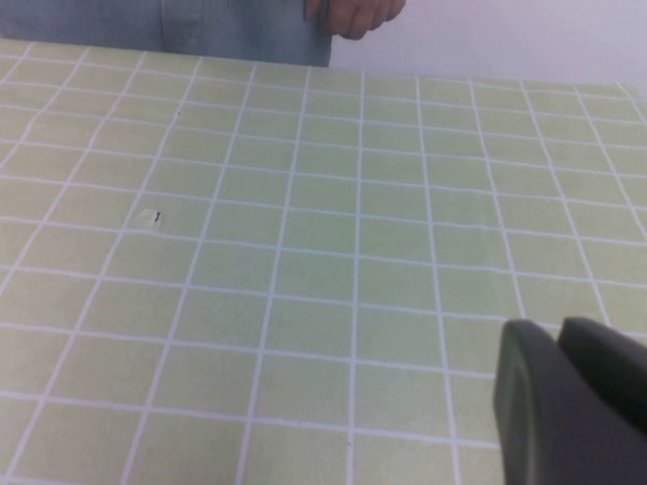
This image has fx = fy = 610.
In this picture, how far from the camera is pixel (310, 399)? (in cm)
It's about 33.0 centimeters away.

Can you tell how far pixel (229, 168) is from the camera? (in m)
Roughly 0.478 meters.

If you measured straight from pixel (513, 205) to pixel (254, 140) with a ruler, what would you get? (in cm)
Roughly 21.6 centimeters.

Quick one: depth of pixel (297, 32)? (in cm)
About 64.3 centimeters.

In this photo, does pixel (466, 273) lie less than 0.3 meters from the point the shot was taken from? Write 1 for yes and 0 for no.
0

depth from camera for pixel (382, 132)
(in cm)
53.9 centimeters, roughly.

